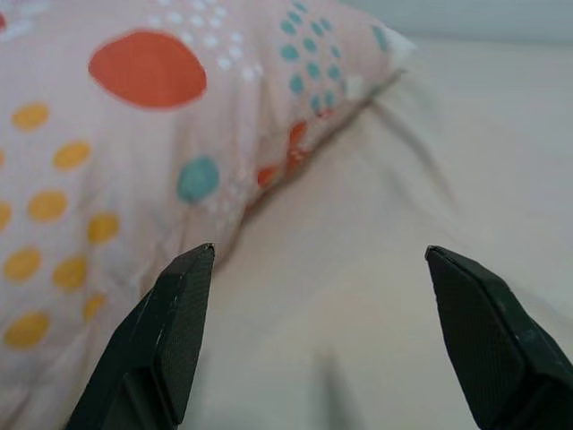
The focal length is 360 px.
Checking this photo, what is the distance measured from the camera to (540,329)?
0.238 feet

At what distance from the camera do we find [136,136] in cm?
17.1

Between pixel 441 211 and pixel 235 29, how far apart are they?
0.210 meters

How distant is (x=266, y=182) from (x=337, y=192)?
3.06 inches

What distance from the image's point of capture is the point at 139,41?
0.193 metres

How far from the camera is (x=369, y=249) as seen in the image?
27.2 cm

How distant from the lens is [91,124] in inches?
6.28

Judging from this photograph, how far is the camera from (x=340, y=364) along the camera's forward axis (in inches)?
8.08

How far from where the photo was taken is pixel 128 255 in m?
0.169

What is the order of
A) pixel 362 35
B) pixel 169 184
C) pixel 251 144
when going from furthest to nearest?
1. pixel 362 35
2. pixel 251 144
3. pixel 169 184

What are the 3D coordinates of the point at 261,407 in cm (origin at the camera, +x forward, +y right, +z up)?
(18.9, -1.3, -10.2)

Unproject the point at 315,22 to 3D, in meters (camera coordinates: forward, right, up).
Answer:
(0.302, 0.024, 0.155)

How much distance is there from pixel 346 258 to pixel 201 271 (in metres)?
0.181

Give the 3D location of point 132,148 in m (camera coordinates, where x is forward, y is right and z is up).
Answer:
(0.168, -0.071, 0.029)

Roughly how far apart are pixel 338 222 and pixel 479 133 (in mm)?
219

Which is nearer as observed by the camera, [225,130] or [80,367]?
[80,367]

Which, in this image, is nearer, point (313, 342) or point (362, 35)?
point (313, 342)

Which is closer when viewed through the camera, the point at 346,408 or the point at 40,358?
the point at 40,358

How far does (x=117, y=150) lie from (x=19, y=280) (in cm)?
6.5

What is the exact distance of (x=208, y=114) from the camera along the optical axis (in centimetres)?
20.3

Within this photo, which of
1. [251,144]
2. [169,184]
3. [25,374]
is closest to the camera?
[25,374]

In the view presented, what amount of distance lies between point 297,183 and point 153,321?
0.271m

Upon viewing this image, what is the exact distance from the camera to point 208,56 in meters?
0.213
